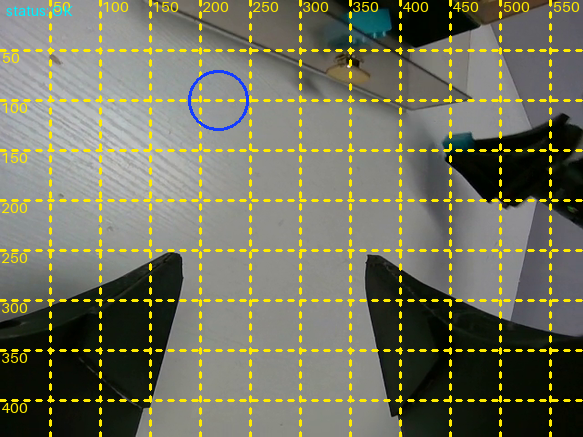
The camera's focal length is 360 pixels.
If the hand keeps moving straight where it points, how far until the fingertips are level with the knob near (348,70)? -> About 20.5 cm, forward only.
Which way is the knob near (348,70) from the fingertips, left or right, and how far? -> That's 5.7 cm right.
